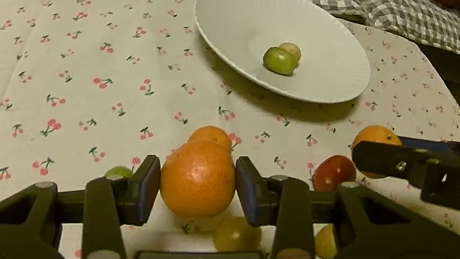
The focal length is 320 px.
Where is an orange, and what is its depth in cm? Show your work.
Location: (197, 179)
Opposite edges: (197, 142), (197, 218)
Span in the image = 218 − 142 = 76 px
Real span ≈ 3.6 cm
Distance = focal length × real span / span in the image = 320 × 3.6 / 76 = 15.2 cm
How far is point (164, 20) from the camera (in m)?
0.37
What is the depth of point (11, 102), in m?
0.24
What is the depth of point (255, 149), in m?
0.28
